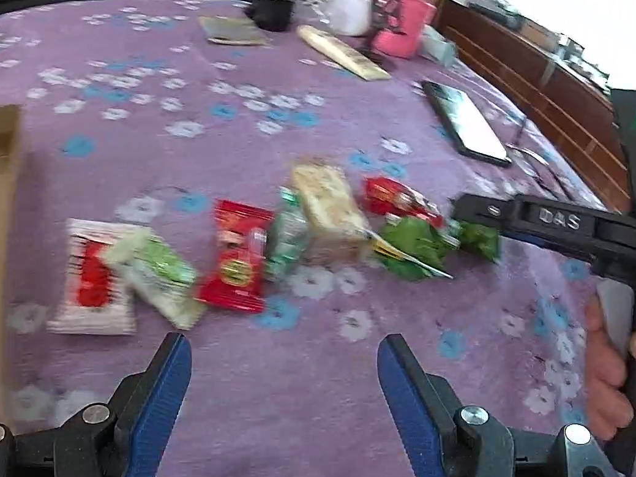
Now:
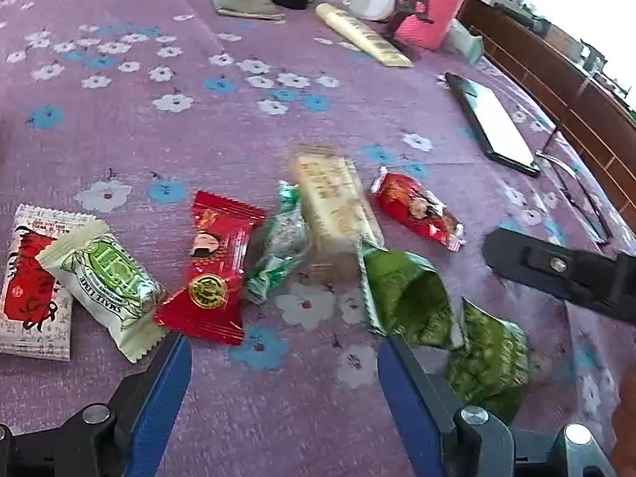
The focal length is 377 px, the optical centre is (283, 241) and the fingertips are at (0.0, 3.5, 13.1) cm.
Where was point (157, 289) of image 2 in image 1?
[197, 274]
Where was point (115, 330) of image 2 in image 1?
[169, 308]
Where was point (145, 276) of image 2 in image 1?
[188, 265]
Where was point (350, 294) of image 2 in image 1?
[346, 272]
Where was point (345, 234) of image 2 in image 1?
[338, 226]
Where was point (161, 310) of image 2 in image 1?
[202, 290]
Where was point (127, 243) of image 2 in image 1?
[169, 242]
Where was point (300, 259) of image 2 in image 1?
[305, 247]
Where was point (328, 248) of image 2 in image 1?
[325, 237]
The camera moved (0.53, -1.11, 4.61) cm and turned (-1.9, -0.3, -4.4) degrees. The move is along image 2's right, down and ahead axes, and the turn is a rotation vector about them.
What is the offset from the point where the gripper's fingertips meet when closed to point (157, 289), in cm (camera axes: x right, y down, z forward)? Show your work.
Match in image 1: (197, 274)
Lens distortion: too large to triangulate
Estimated depth ≈ 13.5 cm
Right of the camera ≈ -4.7 cm
Down from the camera ≈ 1.8 cm
From the fingertips = (right, down, depth) − fingertips = (-4.7, 1.8, 13.5) − (0.0, 3.5, 13.1) = (-4.7, -1.7, 0.4) cm
Between the fingers? maybe
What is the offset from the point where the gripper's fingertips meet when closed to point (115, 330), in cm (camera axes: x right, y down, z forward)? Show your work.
Match in image 1: (169, 308)
Lens distortion: too large to triangulate
Estimated depth ≈ 12.4 cm
Right of the camera ≈ -6.1 cm
Down from the camera ≈ 3.2 cm
From the fingertips = (right, down, depth) − fingertips = (-6.1, 3.2, 12.4) − (0.0, 3.5, 13.1) = (-6.1, -0.3, -0.7) cm
Between the fingers? no
